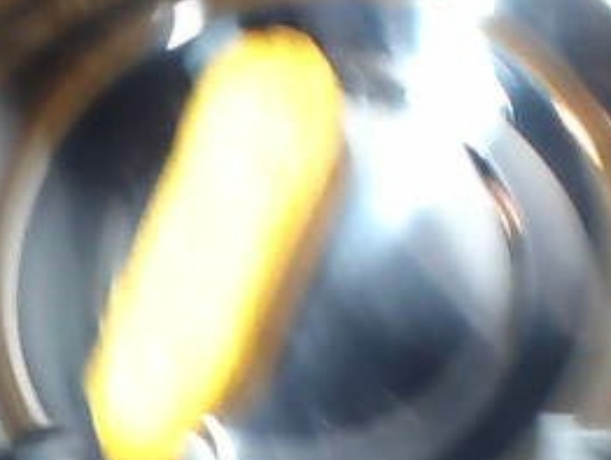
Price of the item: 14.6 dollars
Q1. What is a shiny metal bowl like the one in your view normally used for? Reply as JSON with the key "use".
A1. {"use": "holding or mixing food"}

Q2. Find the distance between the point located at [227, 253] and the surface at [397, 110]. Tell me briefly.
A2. That's roughly 9.6 cm.

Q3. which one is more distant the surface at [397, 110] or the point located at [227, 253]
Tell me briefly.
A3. The surface at [397, 110] is further.

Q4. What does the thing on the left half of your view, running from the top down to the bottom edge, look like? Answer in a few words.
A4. a long, rounded yellow object

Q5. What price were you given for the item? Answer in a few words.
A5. 14.6 dollars

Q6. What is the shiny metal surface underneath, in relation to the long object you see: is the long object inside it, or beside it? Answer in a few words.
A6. inside it

